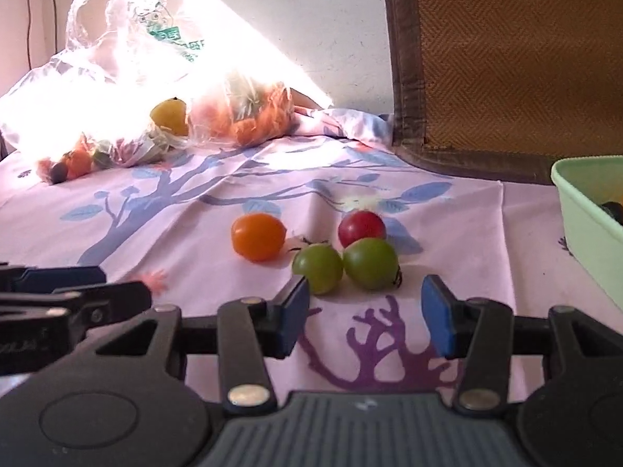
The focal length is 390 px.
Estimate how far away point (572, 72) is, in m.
0.36
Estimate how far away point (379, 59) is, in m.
0.44
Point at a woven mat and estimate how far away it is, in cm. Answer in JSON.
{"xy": [540, 29], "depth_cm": 35.5}
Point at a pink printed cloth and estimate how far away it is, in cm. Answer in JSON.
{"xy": [478, 223], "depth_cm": 27.5}
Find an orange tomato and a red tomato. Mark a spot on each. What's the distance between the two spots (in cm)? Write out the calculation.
Orange tomato: pixel (258, 236), depth ≈ 22.9 cm
Red tomato: pixel (361, 226), depth ≈ 23.5 cm
Gap in the image plane ≈ 6.3 cm
Depth gap = 23.5 − 22.9 = 0.6 cm
Total distance = √(gap in the image plane² + depth gap²) = √(6.3² + 0.6²) = 6.3 cm
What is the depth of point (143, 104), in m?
0.41
